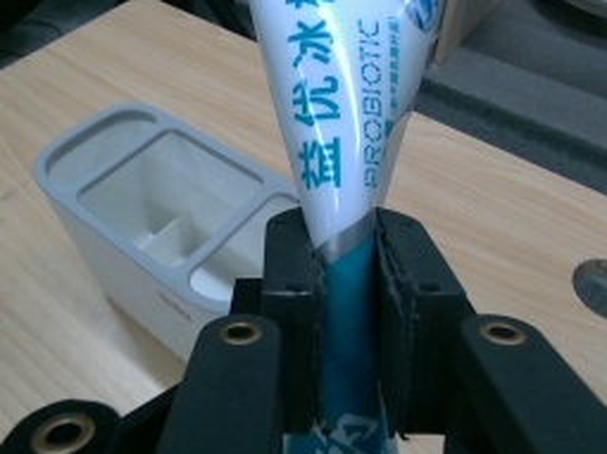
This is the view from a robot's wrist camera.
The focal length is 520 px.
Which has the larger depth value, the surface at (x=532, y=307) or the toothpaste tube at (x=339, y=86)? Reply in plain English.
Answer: In terms of distance to the camera, between the surface at (x=532, y=307) and the toothpaste tube at (x=339, y=86) the larger belongs to the surface at (x=532, y=307).
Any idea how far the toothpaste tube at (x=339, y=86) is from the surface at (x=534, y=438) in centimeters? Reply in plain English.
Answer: Measured in 3D, the distance from the toothpaste tube at (x=339, y=86) to the surface at (x=534, y=438) is 5.7 cm.
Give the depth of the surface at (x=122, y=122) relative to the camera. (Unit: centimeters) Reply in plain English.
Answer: The surface at (x=122, y=122) lies at roughly 29.5 cm from the camera.
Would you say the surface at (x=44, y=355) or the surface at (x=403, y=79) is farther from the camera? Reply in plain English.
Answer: Of the surface at (x=44, y=355) and the surface at (x=403, y=79), the one farther from the camera is the surface at (x=44, y=355).
